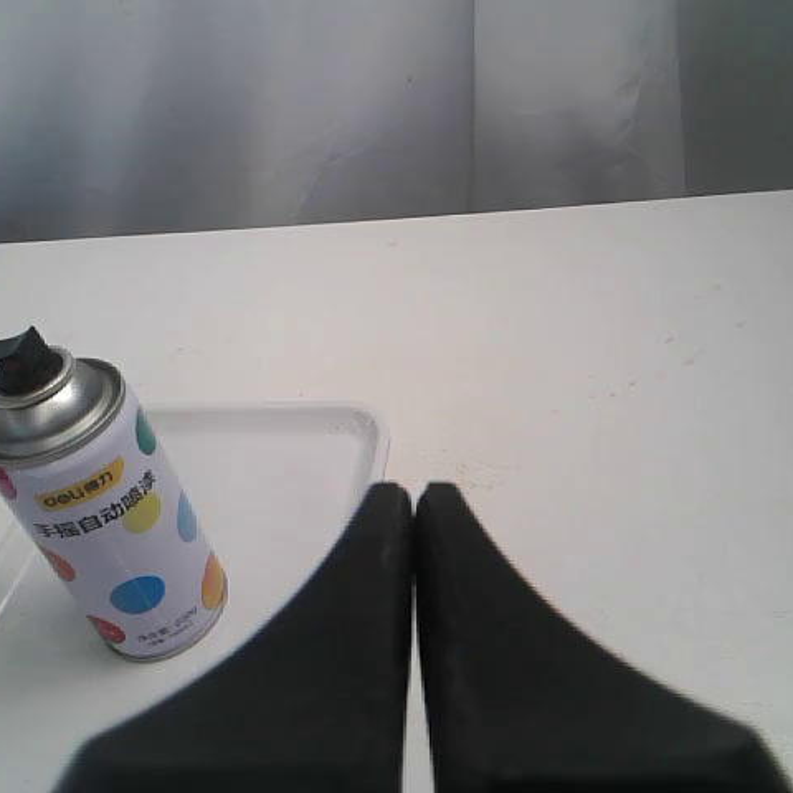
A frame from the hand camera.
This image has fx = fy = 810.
The side of the gripper that the tray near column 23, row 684 is on is the left.
The side offset from the fingertips to the can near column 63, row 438 works out to 12.2 centimeters to the left.
To be aimed dead at the tray, I should move in my camera view down.
Along the gripper's pointing direction, the tray lies ahead of the fingertips by 19.9 centimeters.
